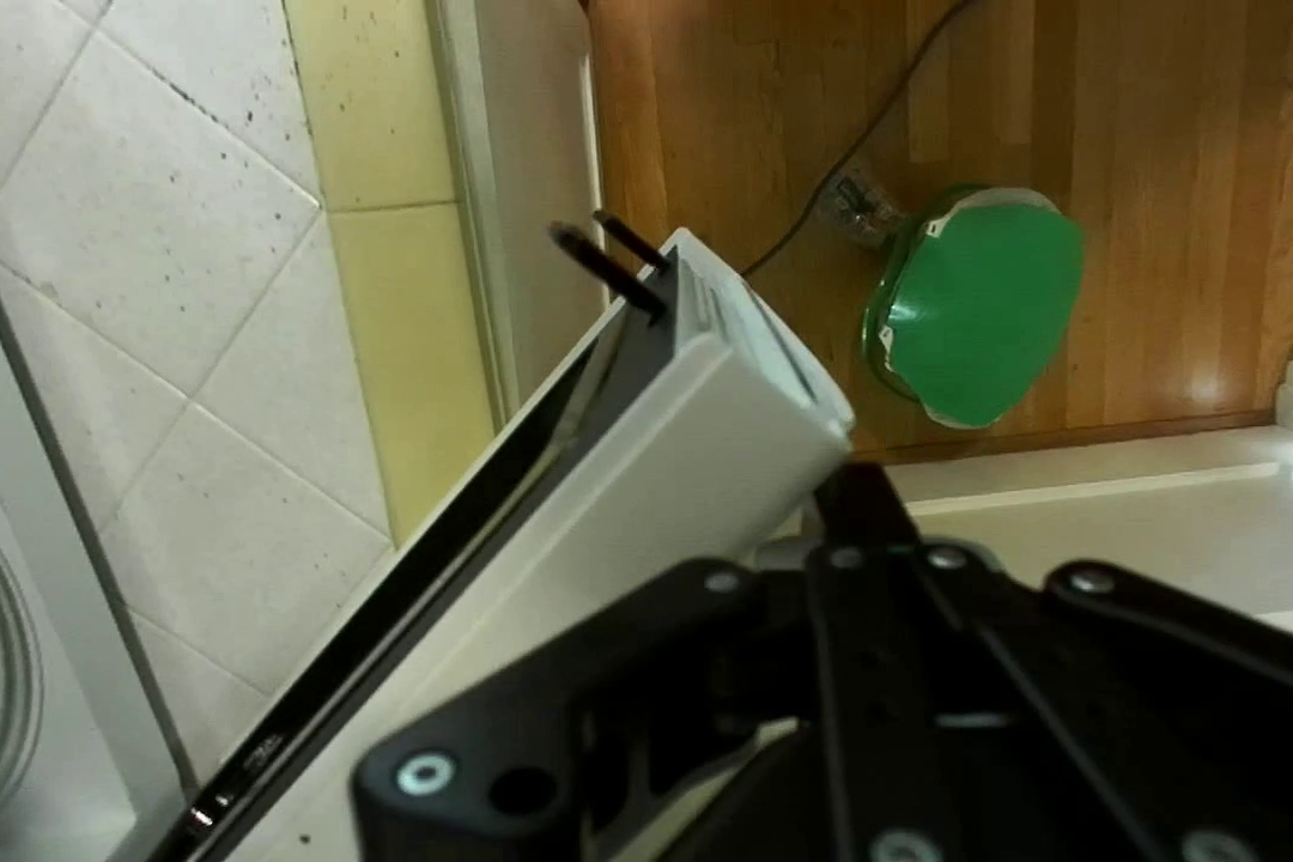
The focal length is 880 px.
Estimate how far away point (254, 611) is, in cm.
42.8
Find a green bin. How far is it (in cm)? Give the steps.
Location: (982, 310)
Edges: (925, 410), (1026, 190)
Apparent span = sqrt((1026 - 925)^2 + (410 - 190)^2) = 242 px
Actual span: about 28.5 cm
Distance = focal length * actual span / apparent span = 880 * 28.5 / 242 = 103.6 cm
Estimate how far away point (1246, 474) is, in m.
1.248
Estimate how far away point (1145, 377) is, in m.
1.358
